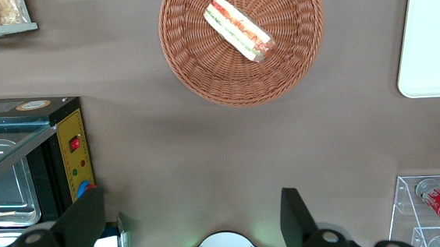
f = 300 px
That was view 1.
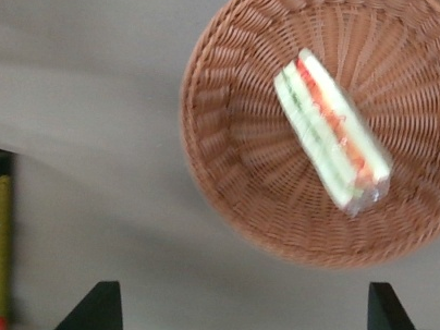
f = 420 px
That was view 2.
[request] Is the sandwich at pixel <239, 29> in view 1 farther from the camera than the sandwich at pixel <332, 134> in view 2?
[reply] yes
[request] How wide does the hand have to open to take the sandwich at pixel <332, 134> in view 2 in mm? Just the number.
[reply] 55
